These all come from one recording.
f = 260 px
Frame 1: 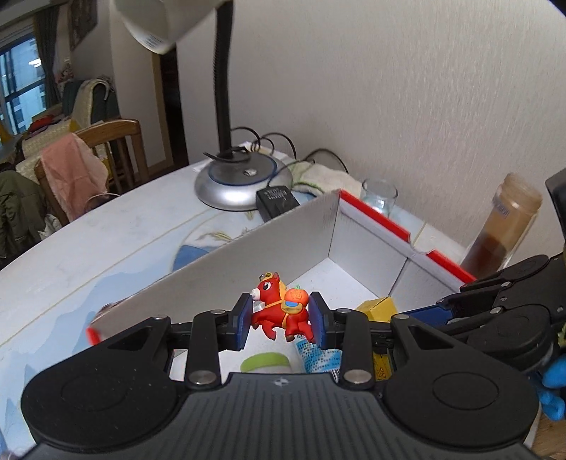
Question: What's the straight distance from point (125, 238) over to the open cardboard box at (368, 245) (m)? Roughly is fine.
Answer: 0.35

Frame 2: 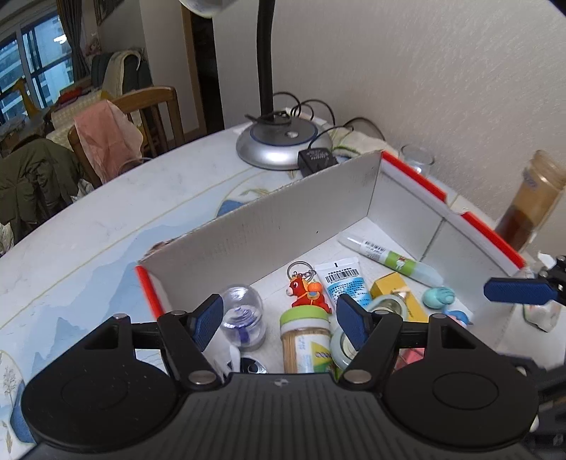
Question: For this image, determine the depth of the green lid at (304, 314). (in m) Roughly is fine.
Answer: 0.22

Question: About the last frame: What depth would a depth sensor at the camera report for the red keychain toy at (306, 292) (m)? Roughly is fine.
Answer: 0.27

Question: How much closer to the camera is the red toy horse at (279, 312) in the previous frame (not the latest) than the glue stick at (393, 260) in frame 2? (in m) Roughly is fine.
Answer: 0.15

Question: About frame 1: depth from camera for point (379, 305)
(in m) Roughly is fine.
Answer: 0.20

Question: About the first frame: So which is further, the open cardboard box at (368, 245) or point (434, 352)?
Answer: open cardboard box at (368, 245)

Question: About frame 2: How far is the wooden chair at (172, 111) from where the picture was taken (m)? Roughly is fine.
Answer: 0.89

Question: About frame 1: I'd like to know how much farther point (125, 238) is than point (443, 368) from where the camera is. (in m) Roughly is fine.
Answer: 0.31

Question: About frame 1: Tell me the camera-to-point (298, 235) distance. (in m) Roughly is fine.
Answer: 0.28

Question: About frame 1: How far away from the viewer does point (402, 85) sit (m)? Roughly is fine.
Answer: 0.38

